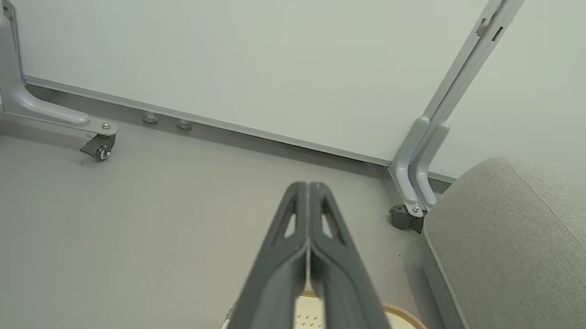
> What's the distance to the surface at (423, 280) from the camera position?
That's 765 mm.
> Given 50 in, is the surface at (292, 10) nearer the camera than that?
Yes.
